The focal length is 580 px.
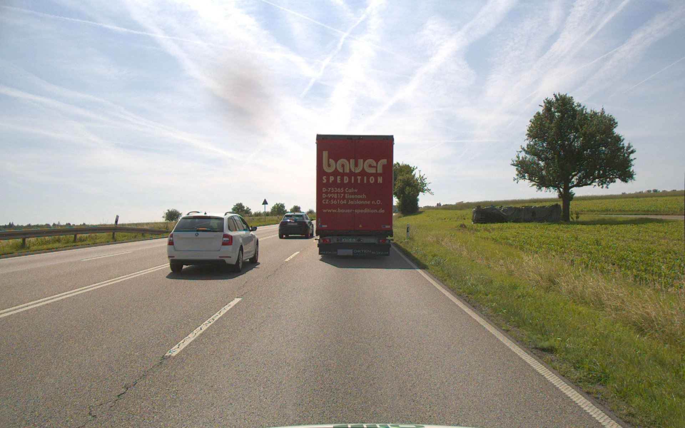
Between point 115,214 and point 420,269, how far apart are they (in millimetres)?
20130

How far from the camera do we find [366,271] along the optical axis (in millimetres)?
15088

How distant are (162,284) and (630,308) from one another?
29.1 feet

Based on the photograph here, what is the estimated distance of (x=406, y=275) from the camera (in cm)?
1440

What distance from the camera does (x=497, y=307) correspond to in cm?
922

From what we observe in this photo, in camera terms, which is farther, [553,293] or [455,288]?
[455,288]

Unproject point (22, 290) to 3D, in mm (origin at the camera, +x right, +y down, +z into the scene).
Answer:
(-6421, 1511, 11346)

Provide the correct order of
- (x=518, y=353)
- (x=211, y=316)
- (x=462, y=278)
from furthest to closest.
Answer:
1. (x=462, y=278)
2. (x=211, y=316)
3. (x=518, y=353)

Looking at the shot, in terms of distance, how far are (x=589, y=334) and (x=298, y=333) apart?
11.5 ft

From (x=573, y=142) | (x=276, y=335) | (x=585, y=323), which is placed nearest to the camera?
(x=276, y=335)

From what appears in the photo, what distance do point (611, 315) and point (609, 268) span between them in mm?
10769

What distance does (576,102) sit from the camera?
182ft

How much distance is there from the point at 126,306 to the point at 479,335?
563cm

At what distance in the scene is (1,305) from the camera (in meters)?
9.47

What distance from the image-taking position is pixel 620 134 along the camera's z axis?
50.7m

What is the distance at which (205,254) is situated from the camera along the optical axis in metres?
12.7

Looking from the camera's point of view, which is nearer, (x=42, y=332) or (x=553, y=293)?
(x=42, y=332)

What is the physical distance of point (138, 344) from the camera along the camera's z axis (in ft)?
21.8

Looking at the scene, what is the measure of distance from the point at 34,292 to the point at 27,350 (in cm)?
510

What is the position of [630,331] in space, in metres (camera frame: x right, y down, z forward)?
(3.90, 1.58, 7.94)

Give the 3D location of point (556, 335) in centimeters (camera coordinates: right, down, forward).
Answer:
(249, 142, 687)

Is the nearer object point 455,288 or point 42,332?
point 42,332

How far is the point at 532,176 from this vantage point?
2186 inches
